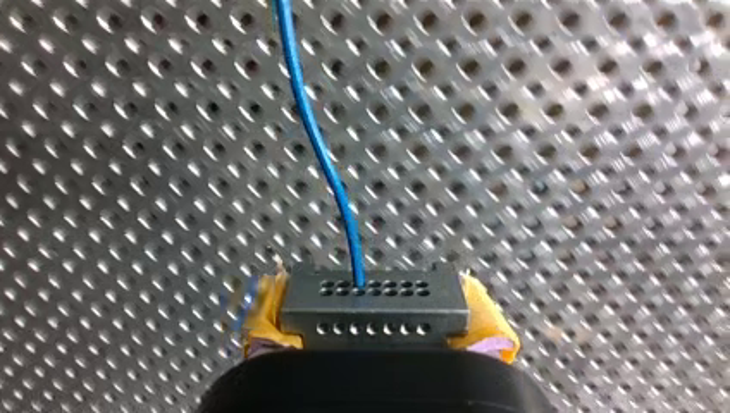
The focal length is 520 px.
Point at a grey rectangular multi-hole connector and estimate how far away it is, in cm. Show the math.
Position in the image: (407, 312)
Endpoints: (281, 307), (467, 307)
Apparent span = 467 - 281 = 186 px
True span ≈ 4.1 cm
Depth = focal length * true span / apparent span = 520 * 4.1 / 186 = 11.5 cm
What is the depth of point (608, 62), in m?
0.229
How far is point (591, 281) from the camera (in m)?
0.280
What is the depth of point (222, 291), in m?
0.295
